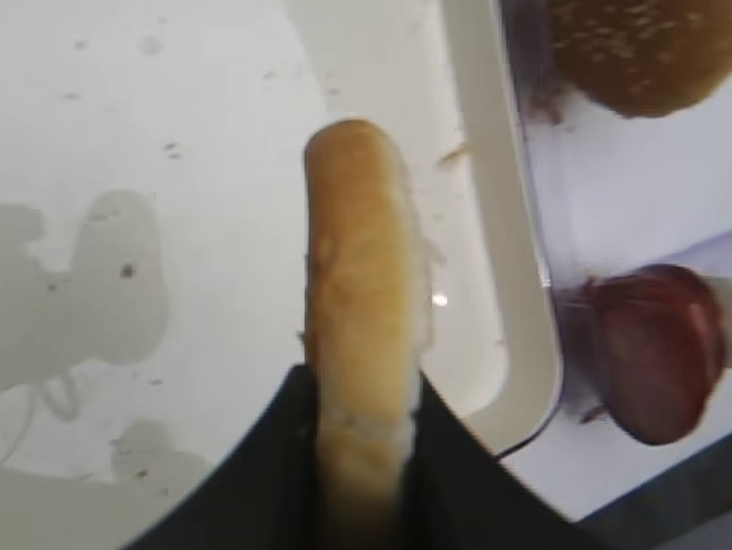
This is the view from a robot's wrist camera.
**how far away is the point at [175, 264] from the point at [608, 282]
[centimetres]**
around 17.4 cm

**how far away is the point at [88, 488] from the point at [414, 175]
[centimetres]**
around 16.4 cm

**Check whether the distance from the camera to the point at [170, 118] is below 10 cm.**
no

**Can you tell me whether the point at [175, 264] or the point at [608, 282] is closer to the camera?**
the point at [175, 264]

**From the point at [290, 471], how far is the point at [170, 118]? [centimetres]**
around 19.3 cm

**For this image, determine the depth of the point at [547, 320]. [centimetres]**
around 30.5 cm

